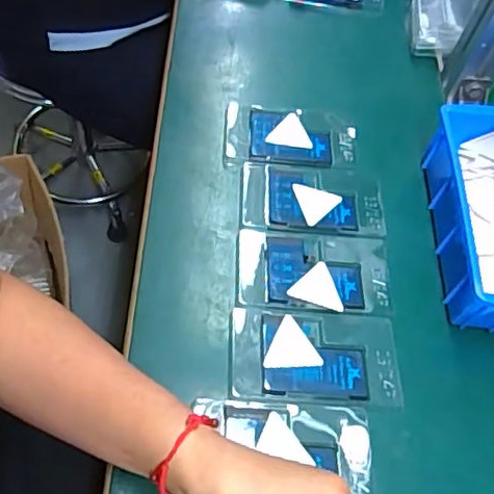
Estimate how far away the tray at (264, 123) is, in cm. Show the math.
Endpoints: (223, 131), (356, 139)
Actual span ~ 13.2 cm
Span in pixels = sqrt((356 - 223)**2 + (139 - 131)**2) = 133 px
Focal length ~ 600 px
Depth = focal length * actual span / span in pixels = 600 * 13.2 / 133 = 59.5 cm
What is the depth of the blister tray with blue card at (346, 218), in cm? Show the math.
Endpoints: (240, 194), (382, 206)
Actual span ~ 13.0 cm
Span in pixels = sqrt((382 - 240)**2 + (206 - 194)**2) = 143 px
Depth = focal length * actual span / span in pixels = 600 * 13.0 / 143 = 54.5 cm
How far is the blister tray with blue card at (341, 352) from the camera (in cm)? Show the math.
Endpoints: (229, 353), (397, 364)
Actual span ~ 13.0 cm
Span in pixels = sqrt((397 - 229)**2 + (364 - 353)**2) = 168 px
Depth = focal length * actual span / span in pixels = 600 * 13.0 / 168 = 46.4 cm
